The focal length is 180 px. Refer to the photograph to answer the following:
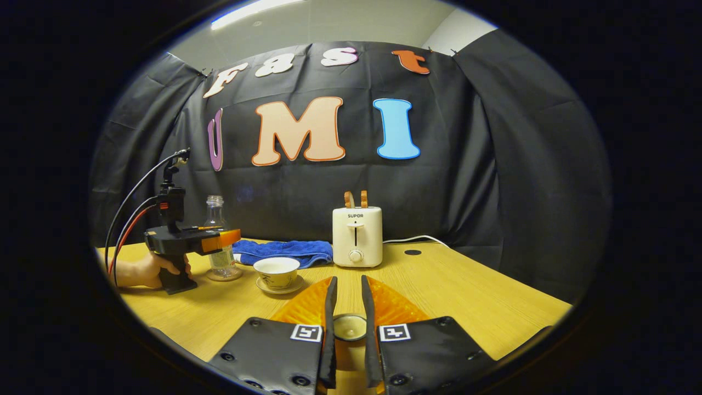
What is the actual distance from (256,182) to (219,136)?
1.234 ft

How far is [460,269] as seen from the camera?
1.059 feet

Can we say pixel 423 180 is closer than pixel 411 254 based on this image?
No

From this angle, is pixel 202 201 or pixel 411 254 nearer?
pixel 411 254

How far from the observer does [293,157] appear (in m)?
0.61

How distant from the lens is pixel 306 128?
1.956ft

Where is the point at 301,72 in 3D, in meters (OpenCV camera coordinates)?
(-0.241, -0.703, 0.598)

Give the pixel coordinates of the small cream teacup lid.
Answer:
[349, 326]

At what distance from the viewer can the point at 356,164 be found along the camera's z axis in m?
0.61

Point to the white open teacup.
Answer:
[276, 271]

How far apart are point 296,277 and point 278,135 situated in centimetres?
57.7

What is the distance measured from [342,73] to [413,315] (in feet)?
2.95

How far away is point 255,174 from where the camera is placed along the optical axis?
0.62 metres

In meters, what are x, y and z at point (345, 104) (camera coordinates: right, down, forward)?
(-0.027, -0.434, 0.592)

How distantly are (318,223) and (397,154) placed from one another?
40.4 centimetres

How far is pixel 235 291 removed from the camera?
234 millimetres

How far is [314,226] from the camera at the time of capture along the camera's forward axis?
0.65m

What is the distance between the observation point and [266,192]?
63.2 centimetres
